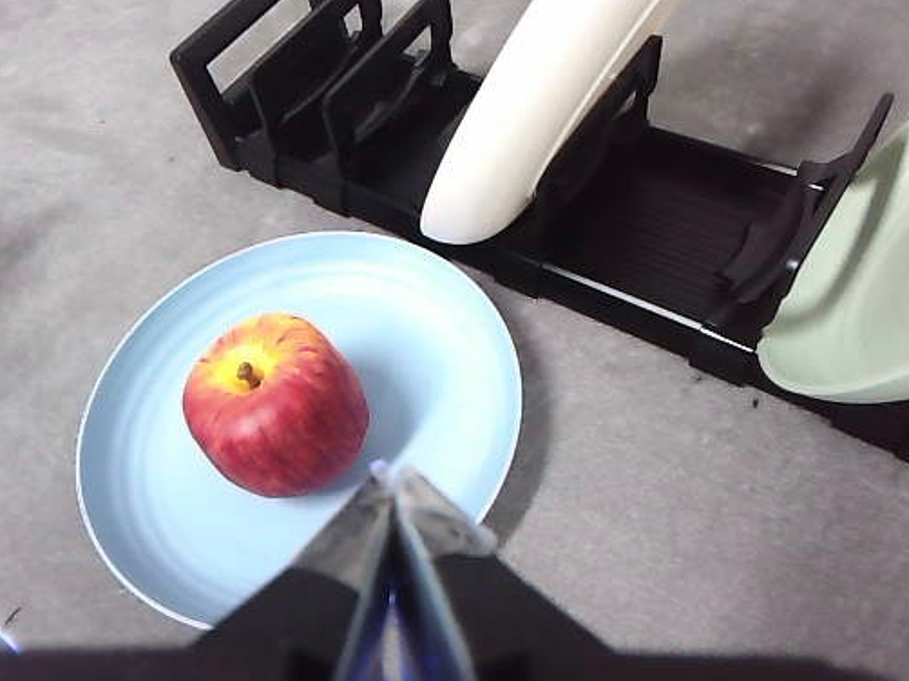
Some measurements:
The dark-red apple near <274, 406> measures 7 centimeters across.
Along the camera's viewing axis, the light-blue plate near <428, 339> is 39 centimeters out.
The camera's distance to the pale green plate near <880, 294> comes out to 33 centimeters.
